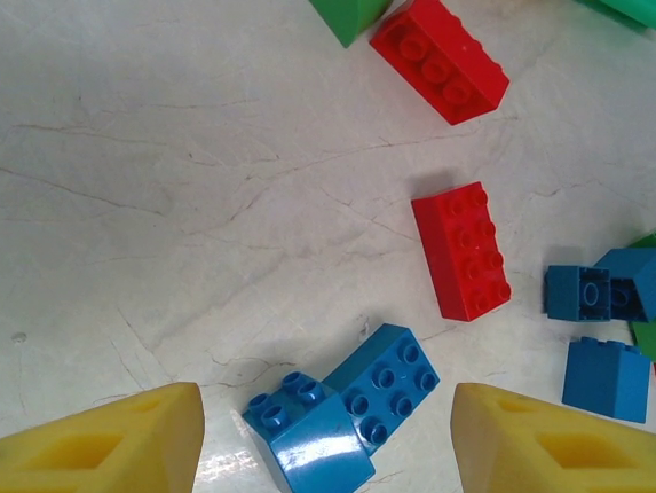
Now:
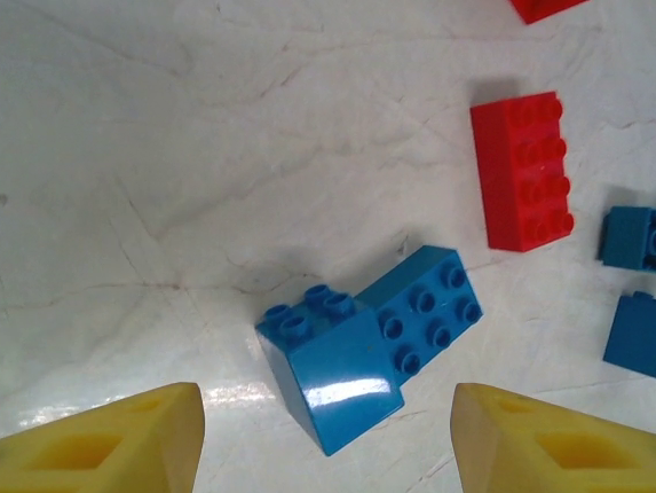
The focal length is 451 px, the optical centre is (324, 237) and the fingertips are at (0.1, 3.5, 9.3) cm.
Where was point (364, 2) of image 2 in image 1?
[311, 130]
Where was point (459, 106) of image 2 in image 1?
[401, 201]
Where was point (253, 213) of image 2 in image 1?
[232, 318]
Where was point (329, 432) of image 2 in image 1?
out of view
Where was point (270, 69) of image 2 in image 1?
[237, 196]
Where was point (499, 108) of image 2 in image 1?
[434, 201]
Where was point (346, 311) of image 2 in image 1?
[316, 397]
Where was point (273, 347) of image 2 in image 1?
[257, 435]
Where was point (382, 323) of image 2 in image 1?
[349, 402]
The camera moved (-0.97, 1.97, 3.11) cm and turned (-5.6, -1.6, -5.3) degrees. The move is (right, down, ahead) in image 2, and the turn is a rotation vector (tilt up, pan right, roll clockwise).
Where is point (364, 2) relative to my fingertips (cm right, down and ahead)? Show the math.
Match in image 1: (311, 130)
Lens distortion: small
Without the rotation = (311, 130) rotated by (5.6, 1.6, 5.3) degrees = (336, 82)
Parallax in y = 82 - 2 = 80 px
Pixels from centre = 82 - 237 = -155 px
Depth = (focal length * move down - pixels from centre * move ahead) / parallax = (451 * 1.97 - (-155) * 3.11) / 80 = (888.47 - (-482.05)) / 80 = 1370.52 / 80 = 17.1 cm
Right of the camera = (x - centre x) * depth / focal length = (364 - 324) * 17.1 / 451 = 1.5 cm
Down from the camera = (y - centre y) * depth / focal length = (2 - 237) * 17.1 / 451 = -8.9 cm
Offset = (right, down, depth) - fingertips = (1.5, -8.9, 17.1) - (0.1, 3.5, 9.3) = (1.4, -12.4, 7.8) cm
Between the fingers? no
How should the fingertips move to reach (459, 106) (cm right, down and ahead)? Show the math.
Match in image 1: (401, 201)
Lens distortion: small
Without the rotation = (401, 201) rotated by (5.6, 1.6, 5.3) degrees = (420, 164)
Parallax in y = 164 - 106 = 58 px
Pixels from centre = 164 - 237 = -73 px
Depth = (focal length * move down - pixels from centre * move ahead) / parallax = (451 * 1.97 - (-73) * 3.11) / 58 = (888.47 - (-227.03)) / 58 = 1115.5 / 58 = 19.2 cm
Right of the camera = (x - centre x) * depth / focal length = (459 - 324) * 19.2 / 451 = 5.7 cm
Down from the camera = (y - centre y) * depth / focal length = (106 - 237) * 19.2 / 451 = -5.6 cm
Offset = (right, down, depth) - fingertips = (5.7, -5.6, 19.2) - (0.1, 3.5, 9.3) = (5.6, -9.1, 9.9) cm
Between the fingers? no
